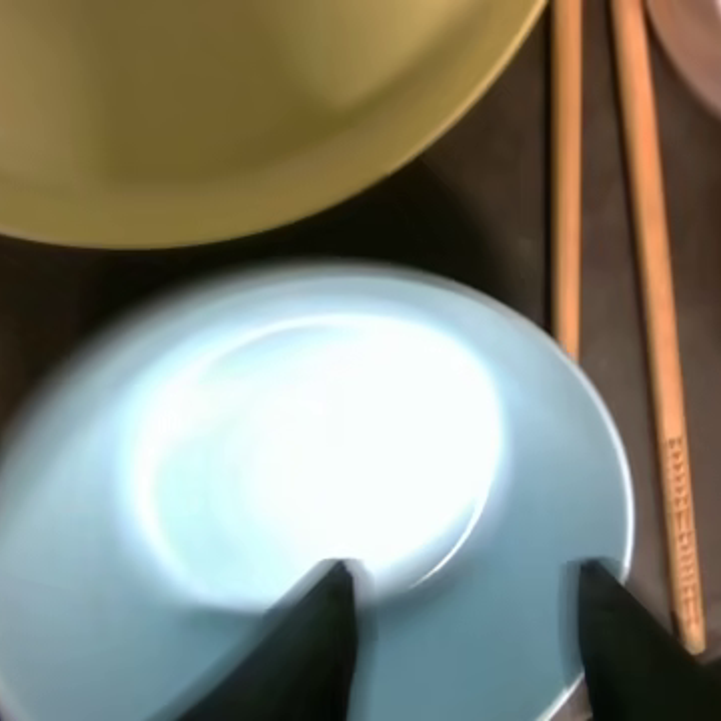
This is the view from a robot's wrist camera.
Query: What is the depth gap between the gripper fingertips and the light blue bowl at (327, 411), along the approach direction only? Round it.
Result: 7 cm.
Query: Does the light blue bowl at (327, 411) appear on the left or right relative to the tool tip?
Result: Left.
